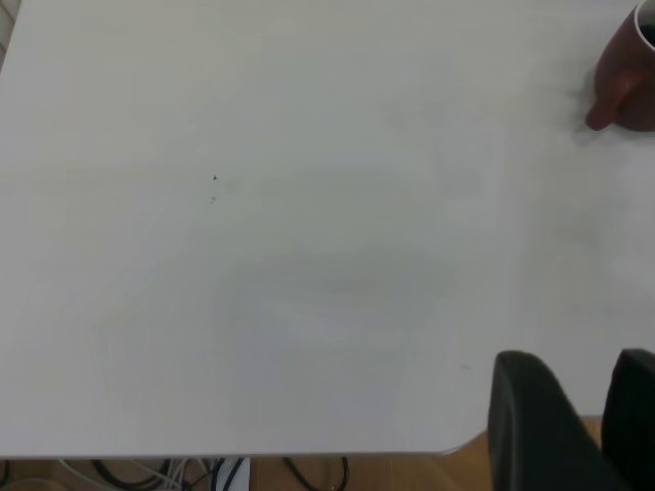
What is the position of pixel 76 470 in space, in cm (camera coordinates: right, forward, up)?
(-52.4, 128.5, -44.1)

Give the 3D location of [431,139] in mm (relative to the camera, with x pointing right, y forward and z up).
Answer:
(86, 559, 101)

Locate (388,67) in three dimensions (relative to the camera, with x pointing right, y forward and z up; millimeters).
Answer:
(51, 595, 176)

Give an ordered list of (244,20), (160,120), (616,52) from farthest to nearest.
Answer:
(244,20), (160,120), (616,52)

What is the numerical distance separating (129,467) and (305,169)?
0.974 metres

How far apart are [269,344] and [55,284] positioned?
182 mm

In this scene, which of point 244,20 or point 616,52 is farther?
point 244,20

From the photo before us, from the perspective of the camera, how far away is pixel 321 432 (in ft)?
1.492

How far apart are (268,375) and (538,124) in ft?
1.062

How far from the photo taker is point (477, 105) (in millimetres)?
573

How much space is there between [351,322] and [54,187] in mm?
285

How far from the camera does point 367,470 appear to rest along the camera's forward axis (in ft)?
3.832

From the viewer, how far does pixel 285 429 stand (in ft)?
1.497

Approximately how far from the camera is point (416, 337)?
0.482m

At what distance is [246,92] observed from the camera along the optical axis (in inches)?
23.12

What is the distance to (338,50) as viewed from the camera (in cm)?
60.6

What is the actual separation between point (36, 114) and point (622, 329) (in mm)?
537

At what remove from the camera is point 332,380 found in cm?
47.0

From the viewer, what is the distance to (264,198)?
1.767 ft

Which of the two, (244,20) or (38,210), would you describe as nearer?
(38,210)

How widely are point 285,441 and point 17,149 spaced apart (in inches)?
14.01

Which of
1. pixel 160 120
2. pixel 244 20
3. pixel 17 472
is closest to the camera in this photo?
pixel 160 120
